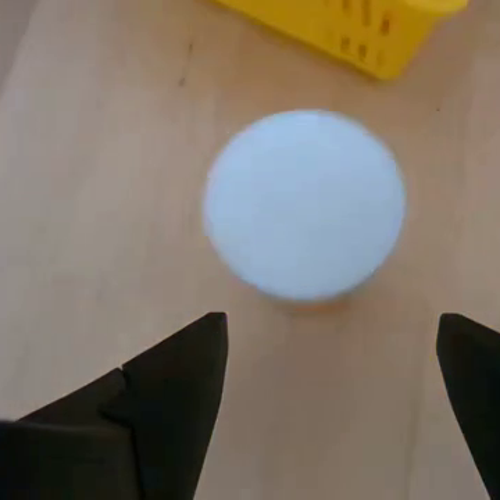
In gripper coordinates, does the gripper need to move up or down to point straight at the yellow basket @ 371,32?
Up.

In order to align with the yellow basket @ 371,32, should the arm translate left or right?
Right.

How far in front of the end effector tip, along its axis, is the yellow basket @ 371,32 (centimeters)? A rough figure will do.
6 cm.

